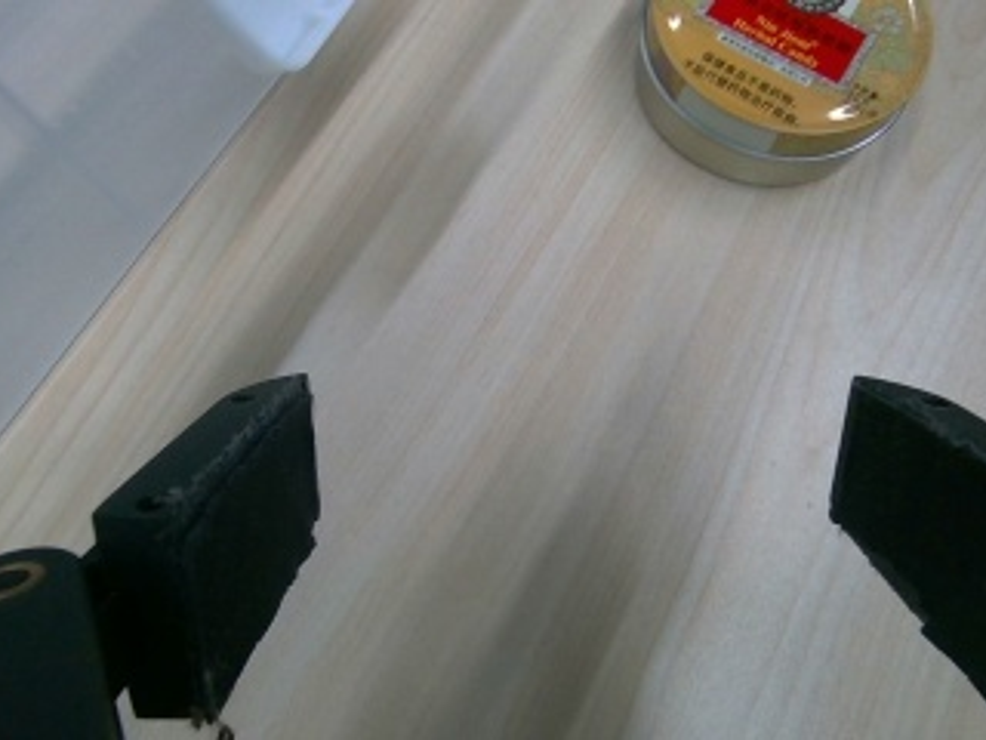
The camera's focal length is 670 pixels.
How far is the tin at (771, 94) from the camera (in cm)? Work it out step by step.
Actual size ≈ 6.5 cm
Endpoints: (639, 94), (913, 94)
Size in pixels = 913 - 639 = 274 px
Distance = focal length · actual size / size in pixels = 670 · 6.5 / 274 = 15.9 cm
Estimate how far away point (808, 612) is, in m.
0.148
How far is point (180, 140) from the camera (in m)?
0.174
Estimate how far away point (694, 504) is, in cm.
15.3
